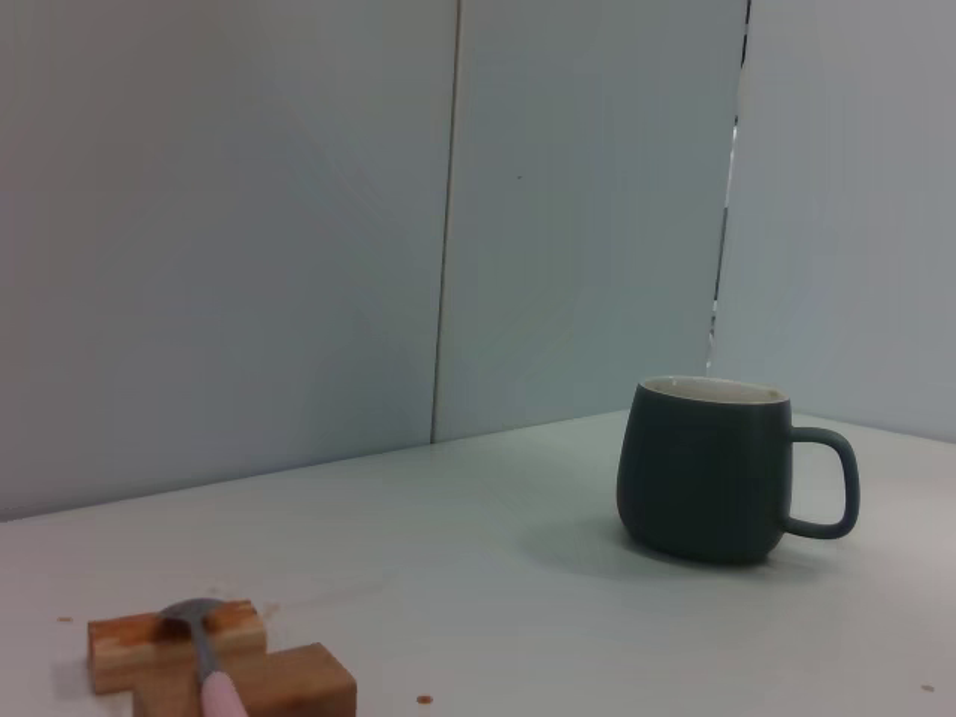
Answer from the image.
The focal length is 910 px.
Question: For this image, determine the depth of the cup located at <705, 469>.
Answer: 18.4 in

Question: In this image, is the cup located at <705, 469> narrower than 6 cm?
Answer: No

